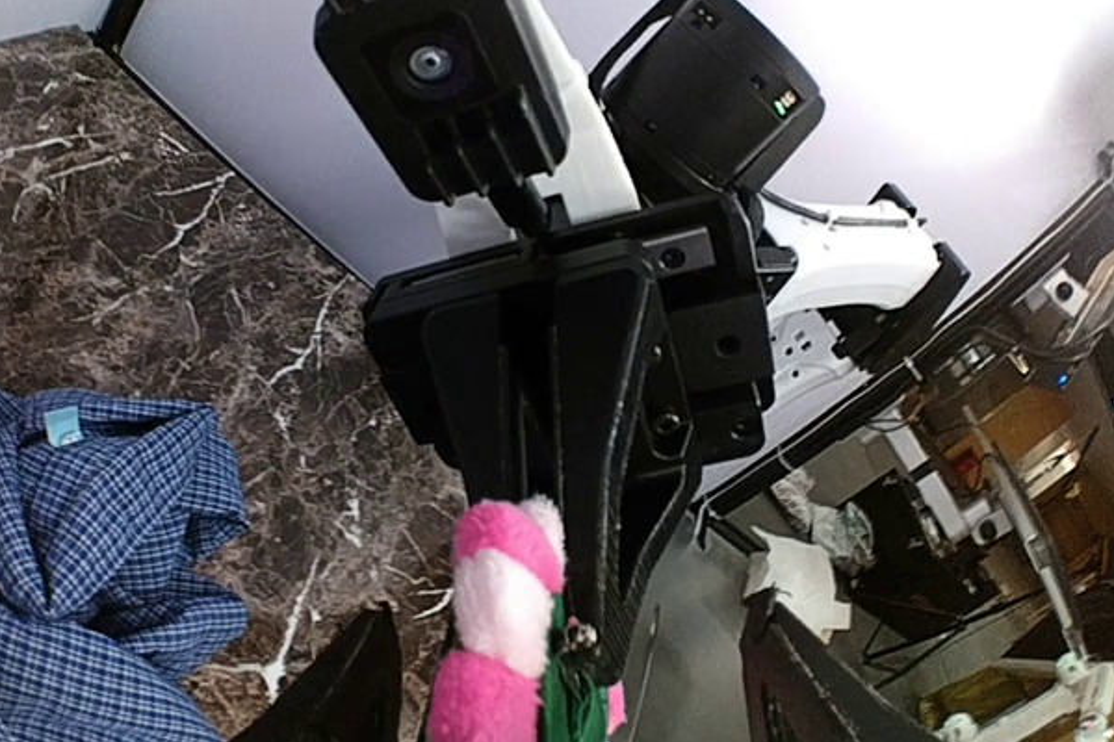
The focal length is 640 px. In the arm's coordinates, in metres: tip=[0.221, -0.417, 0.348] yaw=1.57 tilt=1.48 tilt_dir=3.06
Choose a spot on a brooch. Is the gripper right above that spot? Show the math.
Brooch: at (498, 609)
Going straight down, the gripper lands at: (559, 647)
Gap right in the picture: about -0.024 m
Gap up in the picture: about -0.010 m (as if seen from straight overhead; perspective puts the point's pixel above the landing spot)
Picture right, in the arm's axes = (cos(yaw), sin(yaw)) = (cos(1.57), sin(1.57)) = (0.001, 1.000)
Picture up, in the arm's axes = (-sin(yaw), cos(yaw)) = (-1.000, 0.001)
Move = gap right * picture right + gap up * picture up = -0.024 * (0.001, 1.000) + (-0.010) * (-1.000, 0.001) = (0.010, -0.024) m
New position = tip + move = (0.221, -0.417) + (0.010, -0.024) = (0.231, -0.441) m
Length of the move = sqrt(0.010^2 + (-0.024)^2) = 0.026 m
Lined up (within 0.02 m)? 0.026 >= 0.02, so no
